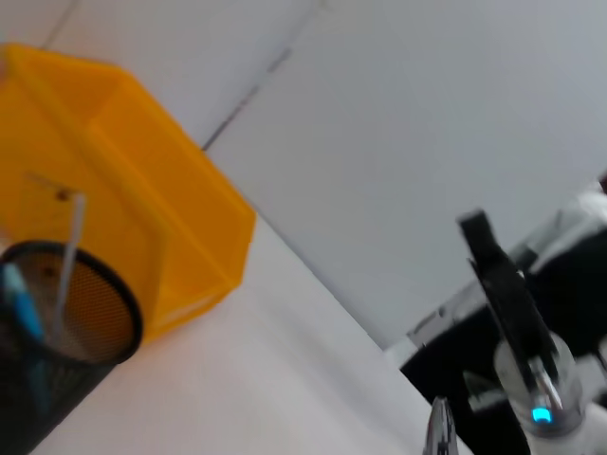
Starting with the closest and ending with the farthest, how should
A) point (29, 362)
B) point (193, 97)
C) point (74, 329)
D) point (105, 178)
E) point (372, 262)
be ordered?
point (29, 362) → point (74, 329) → point (105, 178) → point (193, 97) → point (372, 262)

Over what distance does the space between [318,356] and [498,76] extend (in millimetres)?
414

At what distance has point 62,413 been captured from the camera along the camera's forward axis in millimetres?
313

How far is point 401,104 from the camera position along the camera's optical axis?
776 mm

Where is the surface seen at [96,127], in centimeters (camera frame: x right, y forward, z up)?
(-18.8, 54.5, 9.6)

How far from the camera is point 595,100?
2.294 ft

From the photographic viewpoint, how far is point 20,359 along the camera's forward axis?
10.85 inches

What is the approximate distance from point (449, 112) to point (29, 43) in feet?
1.685

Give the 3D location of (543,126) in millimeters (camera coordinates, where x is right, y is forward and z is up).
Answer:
(307, 725, 129)

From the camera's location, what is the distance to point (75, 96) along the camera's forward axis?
498 millimetres

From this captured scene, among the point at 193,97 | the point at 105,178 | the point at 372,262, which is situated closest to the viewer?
the point at 105,178

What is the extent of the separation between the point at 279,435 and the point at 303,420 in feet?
0.156

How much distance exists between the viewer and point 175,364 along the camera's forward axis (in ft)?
1.592

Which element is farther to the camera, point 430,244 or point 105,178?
point 430,244

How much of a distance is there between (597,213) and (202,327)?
5.258 ft

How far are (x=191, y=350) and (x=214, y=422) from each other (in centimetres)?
7.1

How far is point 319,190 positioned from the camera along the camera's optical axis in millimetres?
834

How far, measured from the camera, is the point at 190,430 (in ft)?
1.453

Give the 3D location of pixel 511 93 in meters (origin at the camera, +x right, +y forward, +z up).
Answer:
(0.268, 0.728, 0.171)

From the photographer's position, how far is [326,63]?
796 mm

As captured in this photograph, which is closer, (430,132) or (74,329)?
(74,329)

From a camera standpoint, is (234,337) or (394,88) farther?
(394,88)

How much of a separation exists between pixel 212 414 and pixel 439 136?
0.478m
